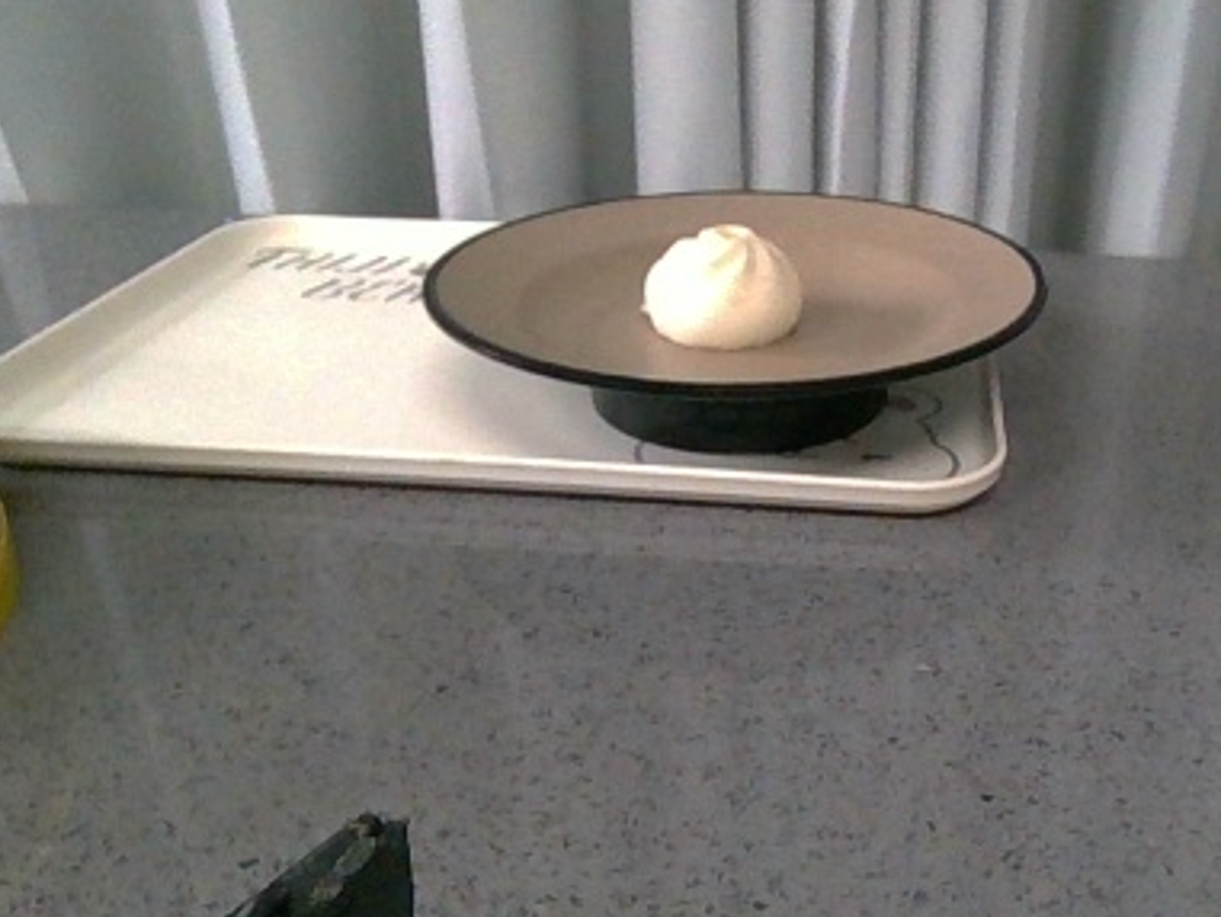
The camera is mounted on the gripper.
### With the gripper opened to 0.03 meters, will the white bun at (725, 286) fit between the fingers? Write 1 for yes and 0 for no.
0

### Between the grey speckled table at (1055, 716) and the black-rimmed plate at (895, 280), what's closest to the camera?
grey speckled table

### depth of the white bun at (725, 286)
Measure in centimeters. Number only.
45.6

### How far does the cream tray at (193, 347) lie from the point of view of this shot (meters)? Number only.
0.541

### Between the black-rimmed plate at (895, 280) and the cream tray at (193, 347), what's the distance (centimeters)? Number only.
29.9

